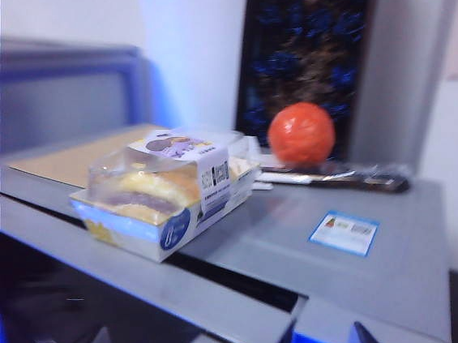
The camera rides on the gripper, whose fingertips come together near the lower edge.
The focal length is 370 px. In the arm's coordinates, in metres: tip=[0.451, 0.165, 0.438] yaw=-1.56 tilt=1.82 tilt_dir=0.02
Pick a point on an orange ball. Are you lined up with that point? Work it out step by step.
Orange ball: pixel (301, 131)
Going straight down, the gripper lands: below the picture
Offset right in the picture ≈ 0.045 m
Offset up in the picture ≈ 0.320 m
Picture right, in the arm's axes = (cos(yaw), sin(yaw)) = (cos(-1.56), sin(-1.56)) = (0.011, -1.000)
Picture up, in the arm's axes = (-sin(yaw), cos(yaw)) = (1.000, 0.011)
Move = offset right × picture right + offset up × picture up = 0.045 × (0.011, -1.000) + 0.320 × (1.000, 0.011) = (0.320, -0.041) m
Target = tip + move = (0.451, 0.165) + (0.320, -0.041) = (0.771, 0.124) m
Length of the move = √(0.320² + (-0.041)²) = 0.323 m
Lined up (within 0.02 m)? 0.323 ≥ 0.02, so no
